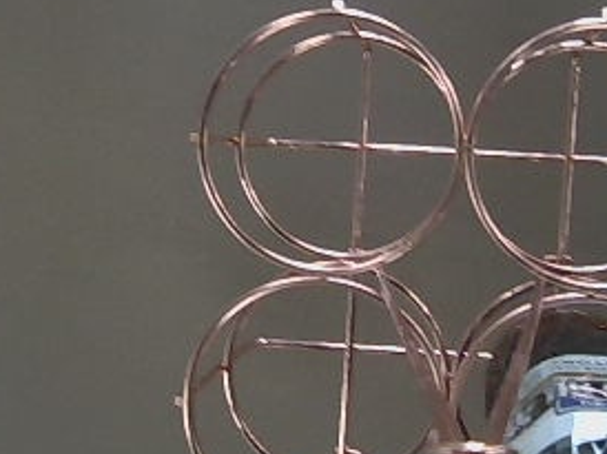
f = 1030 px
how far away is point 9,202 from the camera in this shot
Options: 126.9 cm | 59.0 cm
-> 59.0 cm
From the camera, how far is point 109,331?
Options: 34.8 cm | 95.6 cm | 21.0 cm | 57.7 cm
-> 57.7 cm
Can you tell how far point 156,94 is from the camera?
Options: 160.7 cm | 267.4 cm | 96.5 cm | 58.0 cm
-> 58.0 cm
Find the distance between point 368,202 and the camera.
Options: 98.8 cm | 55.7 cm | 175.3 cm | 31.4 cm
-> 55.7 cm
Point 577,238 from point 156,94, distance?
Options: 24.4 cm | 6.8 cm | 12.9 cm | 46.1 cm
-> 24.4 cm
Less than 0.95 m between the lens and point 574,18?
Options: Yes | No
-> Yes
